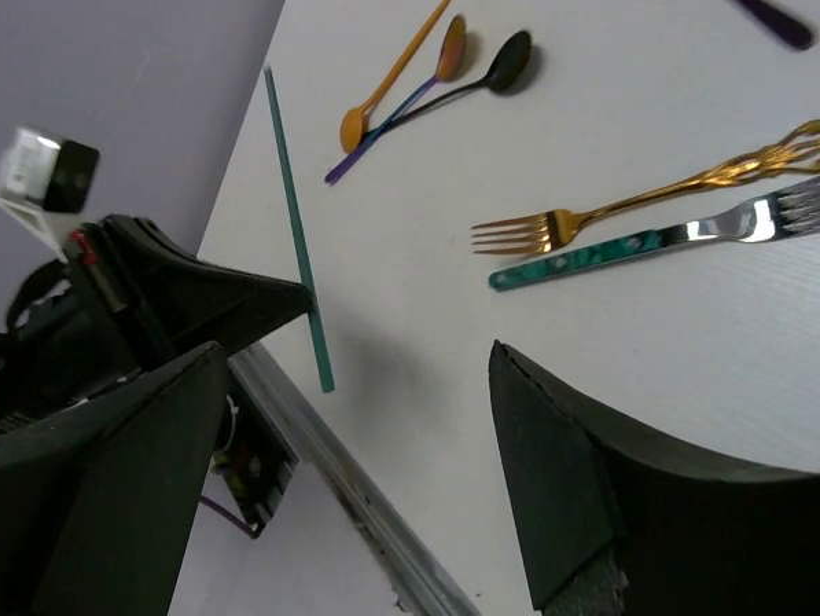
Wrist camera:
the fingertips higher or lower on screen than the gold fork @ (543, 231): lower
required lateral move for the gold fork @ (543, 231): right
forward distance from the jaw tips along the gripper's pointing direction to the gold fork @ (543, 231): 17.4 cm
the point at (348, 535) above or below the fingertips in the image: below
